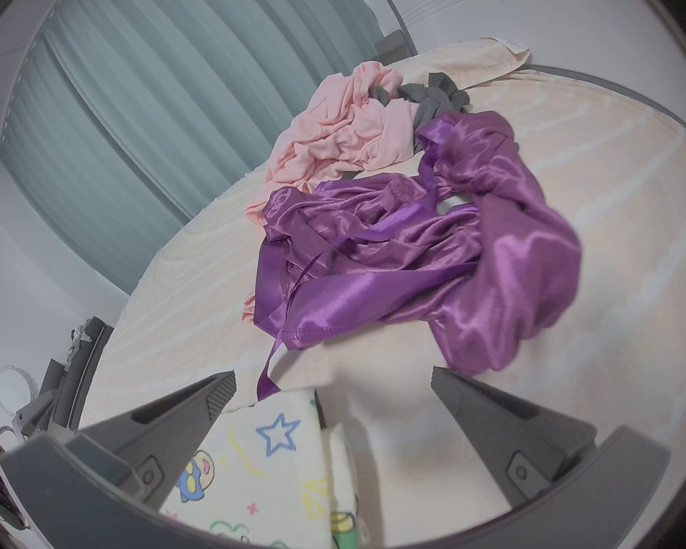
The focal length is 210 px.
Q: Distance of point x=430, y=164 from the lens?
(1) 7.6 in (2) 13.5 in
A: 1
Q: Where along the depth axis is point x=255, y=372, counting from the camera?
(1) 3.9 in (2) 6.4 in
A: 2
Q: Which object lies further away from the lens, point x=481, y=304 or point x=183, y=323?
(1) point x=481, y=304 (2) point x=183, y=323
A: 2
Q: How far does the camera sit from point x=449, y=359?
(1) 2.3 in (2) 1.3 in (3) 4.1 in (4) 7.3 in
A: 3
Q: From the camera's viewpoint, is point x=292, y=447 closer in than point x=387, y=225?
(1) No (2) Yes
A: 2
